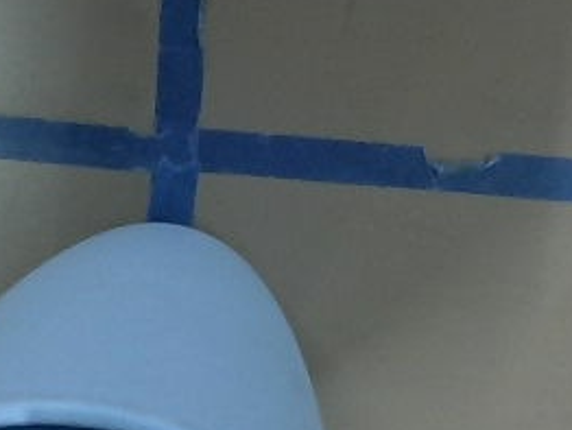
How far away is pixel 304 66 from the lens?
0.211 m

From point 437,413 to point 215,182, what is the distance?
7.6 centimetres

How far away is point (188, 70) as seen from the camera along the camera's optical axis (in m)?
0.211

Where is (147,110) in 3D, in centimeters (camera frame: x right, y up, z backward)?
(-2.9, 2.2, -21.4)

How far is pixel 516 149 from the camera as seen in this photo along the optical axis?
21.7cm

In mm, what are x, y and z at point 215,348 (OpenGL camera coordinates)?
(-11, -21, -157)

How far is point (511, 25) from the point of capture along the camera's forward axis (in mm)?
209

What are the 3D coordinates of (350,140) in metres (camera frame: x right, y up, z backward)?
(0.014, 0.016, -0.216)

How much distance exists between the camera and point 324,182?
0.720 ft

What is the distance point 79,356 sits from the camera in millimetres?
137

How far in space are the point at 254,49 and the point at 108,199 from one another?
0.046 metres

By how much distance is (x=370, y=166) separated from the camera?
0.716 ft

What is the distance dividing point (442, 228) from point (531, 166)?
23 mm

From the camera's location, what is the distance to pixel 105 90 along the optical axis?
21.3 cm

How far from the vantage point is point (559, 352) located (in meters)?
0.233

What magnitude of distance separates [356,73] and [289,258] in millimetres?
44

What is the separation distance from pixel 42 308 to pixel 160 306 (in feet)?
0.061
